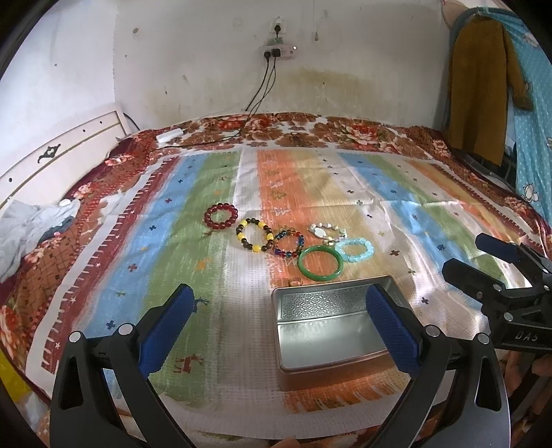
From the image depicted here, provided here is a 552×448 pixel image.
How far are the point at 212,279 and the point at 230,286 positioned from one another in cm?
3.0

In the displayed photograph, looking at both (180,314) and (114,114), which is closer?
(180,314)

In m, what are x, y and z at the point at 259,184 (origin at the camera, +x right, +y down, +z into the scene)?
(-0.052, -0.113, 0.547)

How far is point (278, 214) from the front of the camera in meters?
0.439

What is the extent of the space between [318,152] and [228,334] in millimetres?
715

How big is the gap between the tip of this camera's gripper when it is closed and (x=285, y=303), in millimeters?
106

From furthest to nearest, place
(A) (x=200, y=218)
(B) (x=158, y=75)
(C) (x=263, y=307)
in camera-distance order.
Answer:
(B) (x=158, y=75), (A) (x=200, y=218), (C) (x=263, y=307)

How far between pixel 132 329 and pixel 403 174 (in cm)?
83.9

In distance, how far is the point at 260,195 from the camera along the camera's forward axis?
0.500m

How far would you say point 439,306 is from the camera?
240mm

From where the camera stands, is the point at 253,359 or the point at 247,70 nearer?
the point at 253,359

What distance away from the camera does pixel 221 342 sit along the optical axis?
0.213 meters

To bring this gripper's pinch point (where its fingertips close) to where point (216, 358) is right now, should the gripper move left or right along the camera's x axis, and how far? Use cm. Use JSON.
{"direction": "left", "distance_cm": 6.9}

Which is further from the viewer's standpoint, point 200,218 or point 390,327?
point 200,218

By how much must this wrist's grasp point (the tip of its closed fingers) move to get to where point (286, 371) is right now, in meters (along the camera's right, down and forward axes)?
(0.005, 0.077, 0.007)

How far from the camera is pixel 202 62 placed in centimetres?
80.6

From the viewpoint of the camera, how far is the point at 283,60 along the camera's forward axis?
0.849 metres

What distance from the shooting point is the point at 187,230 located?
0.385m

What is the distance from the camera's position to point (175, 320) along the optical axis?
8.5 centimetres

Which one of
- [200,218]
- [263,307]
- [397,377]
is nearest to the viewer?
[397,377]

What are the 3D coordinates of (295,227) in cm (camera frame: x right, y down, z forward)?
(3.1, 0.0, 40.8)

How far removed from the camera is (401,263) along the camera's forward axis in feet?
1.055

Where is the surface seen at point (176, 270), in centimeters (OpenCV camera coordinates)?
(-16.1, 6.6, 30.0)

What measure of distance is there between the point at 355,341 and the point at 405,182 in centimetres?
59.0

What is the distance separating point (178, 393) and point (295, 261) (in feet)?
0.846

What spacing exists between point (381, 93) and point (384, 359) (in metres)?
1.330

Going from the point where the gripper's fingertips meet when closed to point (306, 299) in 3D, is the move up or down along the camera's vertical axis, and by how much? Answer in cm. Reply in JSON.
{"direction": "down", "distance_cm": 4.5}
